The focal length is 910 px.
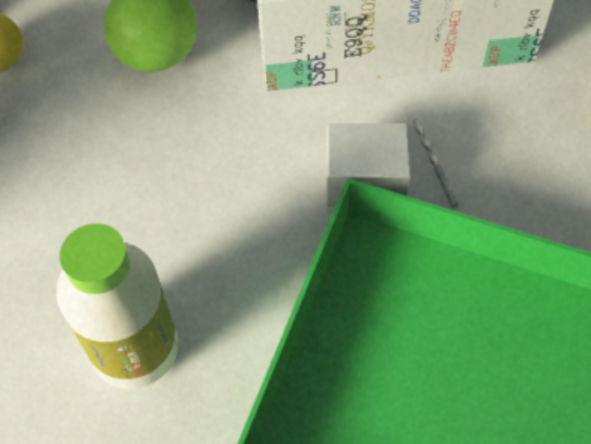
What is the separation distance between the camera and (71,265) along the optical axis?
407 mm

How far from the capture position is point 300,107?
587 millimetres

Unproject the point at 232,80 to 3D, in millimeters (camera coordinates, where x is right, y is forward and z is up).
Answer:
(-42, 599, 94)

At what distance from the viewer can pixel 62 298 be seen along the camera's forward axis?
1.414 feet

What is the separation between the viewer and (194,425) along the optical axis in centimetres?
48.6

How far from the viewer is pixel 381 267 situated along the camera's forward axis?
0.526 metres

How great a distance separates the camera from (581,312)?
51.1 centimetres

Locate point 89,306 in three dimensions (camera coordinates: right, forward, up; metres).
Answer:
(-0.095, 0.420, -0.039)

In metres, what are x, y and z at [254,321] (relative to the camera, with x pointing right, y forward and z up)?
(-0.023, 0.515, -0.056)

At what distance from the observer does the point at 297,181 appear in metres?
0.560

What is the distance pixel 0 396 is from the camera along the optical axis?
0.496 m

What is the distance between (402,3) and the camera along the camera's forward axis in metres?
0.536
